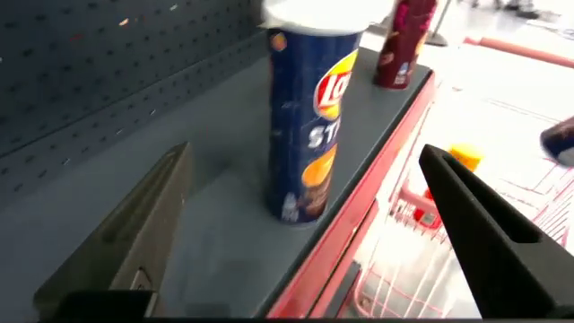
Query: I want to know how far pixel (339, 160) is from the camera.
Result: 378 mm
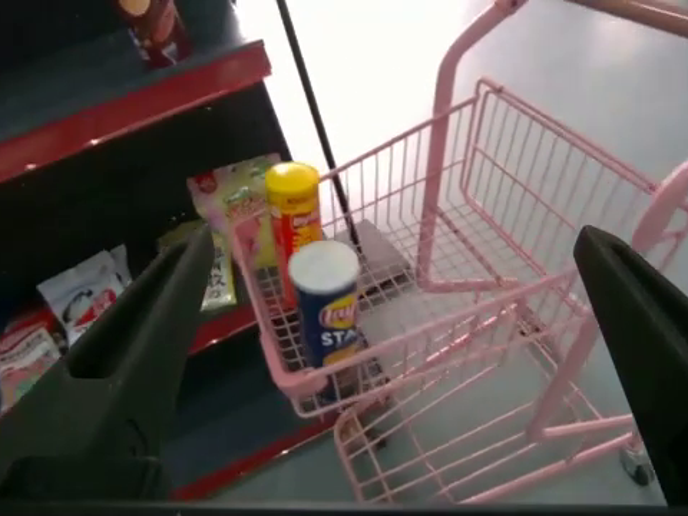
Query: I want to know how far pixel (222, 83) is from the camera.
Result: 584 mm
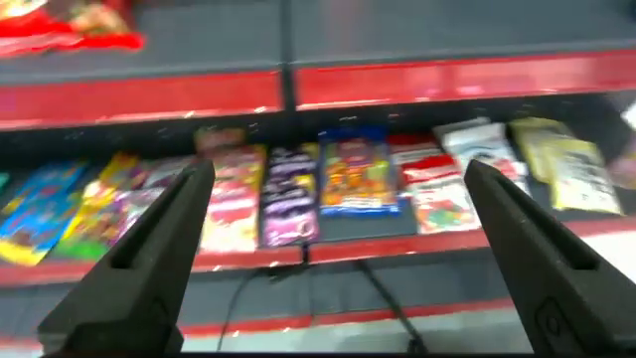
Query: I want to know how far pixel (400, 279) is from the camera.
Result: 1010 mm
